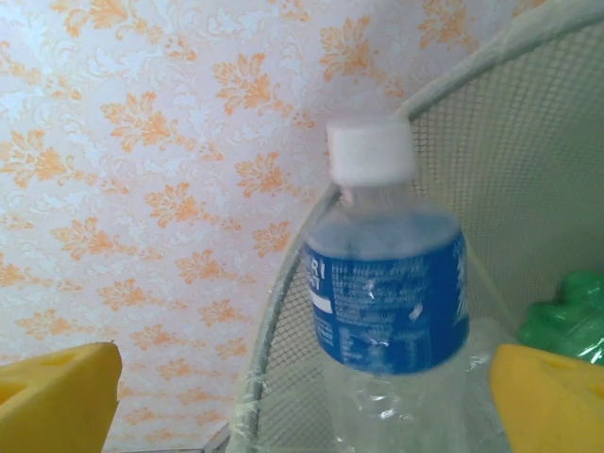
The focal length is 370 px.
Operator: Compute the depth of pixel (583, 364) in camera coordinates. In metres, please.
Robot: 0.078 metres
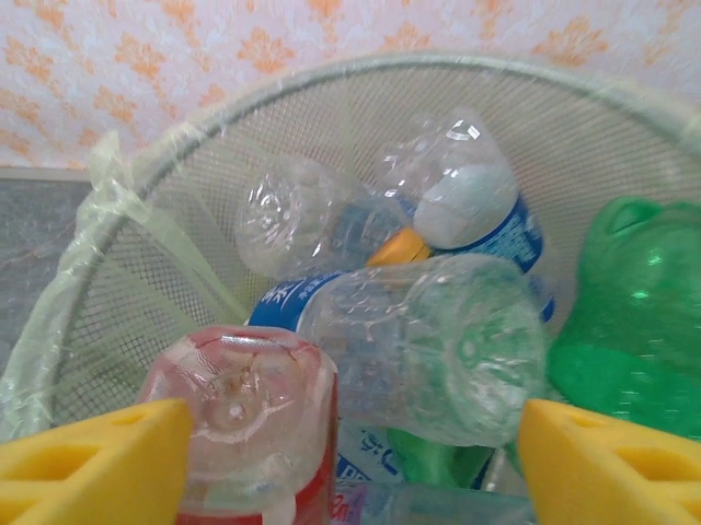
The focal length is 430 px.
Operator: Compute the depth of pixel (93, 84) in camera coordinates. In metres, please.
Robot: 0.497 metres
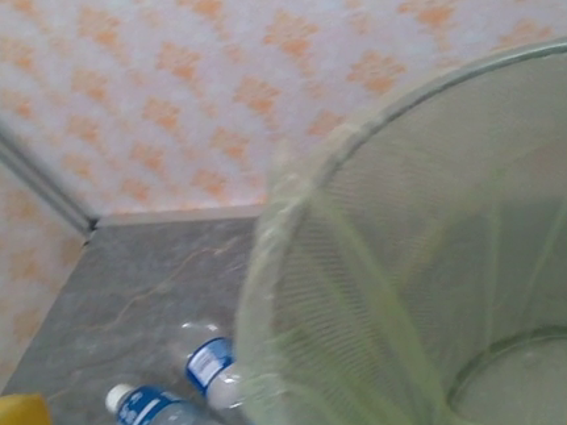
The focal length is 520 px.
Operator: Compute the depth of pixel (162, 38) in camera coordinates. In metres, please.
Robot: 0.568 metres
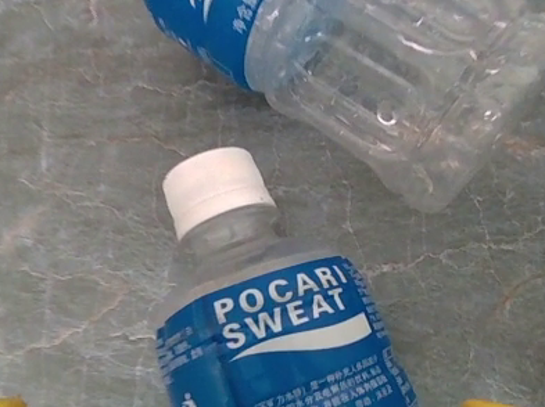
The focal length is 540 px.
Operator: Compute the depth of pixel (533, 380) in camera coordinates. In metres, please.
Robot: 0.173 metres
